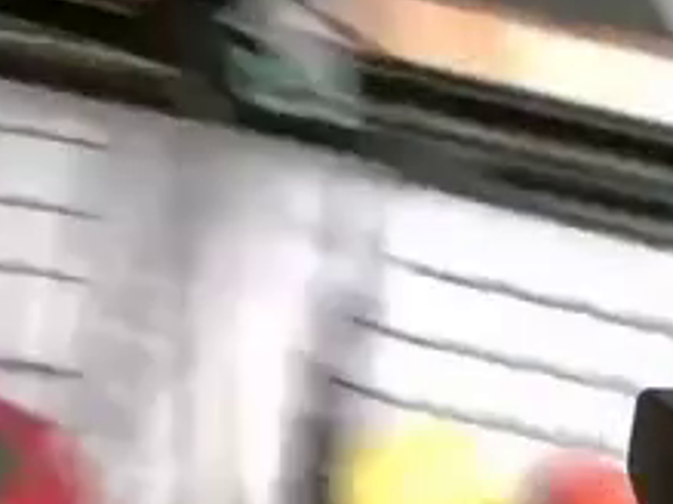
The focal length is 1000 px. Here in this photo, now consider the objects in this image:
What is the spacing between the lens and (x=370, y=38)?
1.807 ft

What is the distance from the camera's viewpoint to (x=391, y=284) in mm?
455

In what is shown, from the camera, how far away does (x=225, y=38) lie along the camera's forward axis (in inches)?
18.62

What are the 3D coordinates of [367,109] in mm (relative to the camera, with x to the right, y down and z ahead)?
(14, -72, 513)

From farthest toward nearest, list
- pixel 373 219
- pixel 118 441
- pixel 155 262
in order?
pixel 373 219
pixel 155 262
pixel 118 441

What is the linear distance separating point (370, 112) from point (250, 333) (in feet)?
0.511

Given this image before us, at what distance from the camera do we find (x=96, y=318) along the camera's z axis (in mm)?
387

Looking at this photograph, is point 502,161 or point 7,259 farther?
point 502,161

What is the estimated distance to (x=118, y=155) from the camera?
1.499 feet

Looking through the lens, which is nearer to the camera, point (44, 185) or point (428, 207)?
point (44, 185)

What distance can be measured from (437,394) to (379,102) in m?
0.171

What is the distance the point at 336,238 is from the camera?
465 millimetres

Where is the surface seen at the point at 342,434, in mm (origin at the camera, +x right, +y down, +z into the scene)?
(1, 70, 388)

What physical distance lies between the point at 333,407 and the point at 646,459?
29.1 cm

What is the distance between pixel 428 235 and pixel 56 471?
0.259 m

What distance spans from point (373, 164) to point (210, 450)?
0.642ft

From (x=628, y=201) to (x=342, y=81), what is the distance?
163 mm

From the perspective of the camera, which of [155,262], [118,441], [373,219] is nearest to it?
[118,441]

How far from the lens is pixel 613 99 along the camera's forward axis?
0.582 meters

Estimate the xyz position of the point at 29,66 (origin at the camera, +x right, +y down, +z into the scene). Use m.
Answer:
(-0.147, -0.089, 0.466)

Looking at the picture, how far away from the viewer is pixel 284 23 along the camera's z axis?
18.94 inches

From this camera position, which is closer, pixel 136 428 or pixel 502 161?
pixel 136 428

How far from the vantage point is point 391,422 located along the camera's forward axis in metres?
0.400
